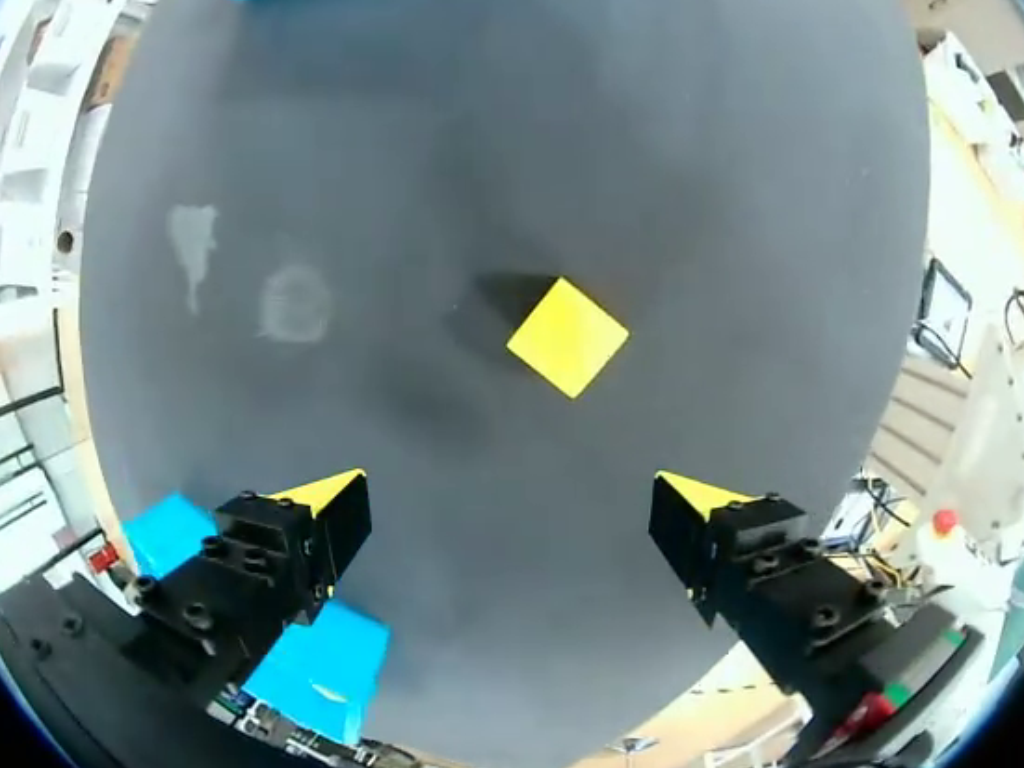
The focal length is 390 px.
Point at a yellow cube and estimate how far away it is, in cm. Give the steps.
Pixel: (567, 341)
Edge pixels: (533, 311), (603, 367)
Size in the image = √((603 - 533)² + (367 - 311)²) = 90 px
True size ≈ 3.1 cm
Distance = focal length · true size / size in the image = 390 · 3.1 / 90 = 13.4 cm
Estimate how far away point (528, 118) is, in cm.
14.9
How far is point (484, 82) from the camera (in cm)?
14.9
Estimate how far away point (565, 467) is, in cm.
16.9
